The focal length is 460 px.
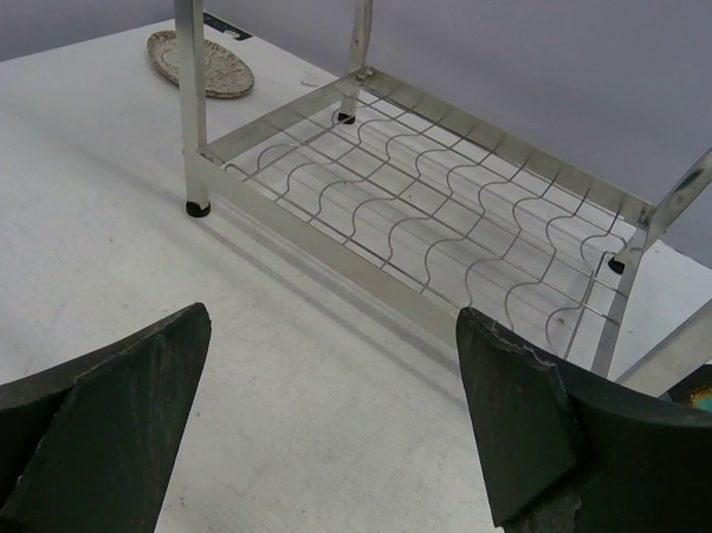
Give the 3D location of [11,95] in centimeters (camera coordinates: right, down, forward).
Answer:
(-39.6, -19.7, 52.2)

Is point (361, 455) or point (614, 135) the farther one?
point (614, 135)

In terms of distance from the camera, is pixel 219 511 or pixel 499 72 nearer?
pixel 219 511

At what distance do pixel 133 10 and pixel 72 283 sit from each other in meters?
0.560

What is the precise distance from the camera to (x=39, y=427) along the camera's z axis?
6.9cm

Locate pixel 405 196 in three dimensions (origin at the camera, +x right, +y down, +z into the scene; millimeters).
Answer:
(56, -79, 528)

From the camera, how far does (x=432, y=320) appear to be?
33.5 centimetres

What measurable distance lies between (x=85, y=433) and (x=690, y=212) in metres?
0.670

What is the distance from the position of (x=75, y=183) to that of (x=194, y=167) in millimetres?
136

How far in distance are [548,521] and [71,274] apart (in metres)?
0.399

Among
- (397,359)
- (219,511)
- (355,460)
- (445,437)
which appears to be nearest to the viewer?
(219,511)

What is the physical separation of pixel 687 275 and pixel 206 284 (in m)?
0.531

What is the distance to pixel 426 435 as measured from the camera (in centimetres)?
34.1

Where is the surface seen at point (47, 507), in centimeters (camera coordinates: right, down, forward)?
(-4.9, 3.8, 7.2)

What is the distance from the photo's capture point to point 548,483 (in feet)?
0.271

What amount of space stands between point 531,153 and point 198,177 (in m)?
0.361

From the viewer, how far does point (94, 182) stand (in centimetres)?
45.2

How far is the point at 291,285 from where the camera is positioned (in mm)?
412

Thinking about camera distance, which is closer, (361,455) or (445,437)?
(361,455)

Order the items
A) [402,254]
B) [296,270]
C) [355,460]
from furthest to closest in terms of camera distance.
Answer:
1. [402,254]
2. [296,270]
3. [355,460]

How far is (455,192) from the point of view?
1.813 feet

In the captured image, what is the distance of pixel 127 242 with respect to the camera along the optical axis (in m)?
0.408

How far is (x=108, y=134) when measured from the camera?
50.6 centimetres
